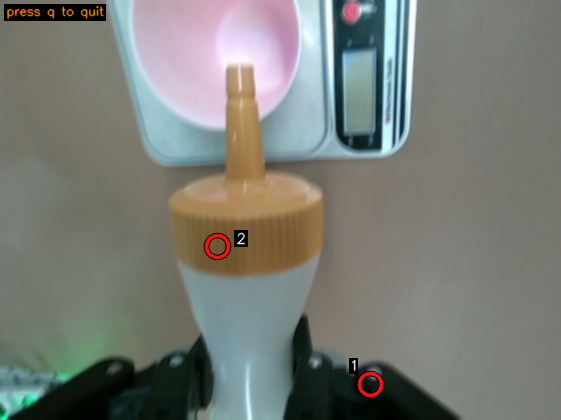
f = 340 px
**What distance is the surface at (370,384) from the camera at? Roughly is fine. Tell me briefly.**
That's 10 centimeters.

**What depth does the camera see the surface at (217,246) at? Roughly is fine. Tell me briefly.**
9 centimeters.

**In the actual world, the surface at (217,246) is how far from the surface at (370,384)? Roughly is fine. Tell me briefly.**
~6 centimeters

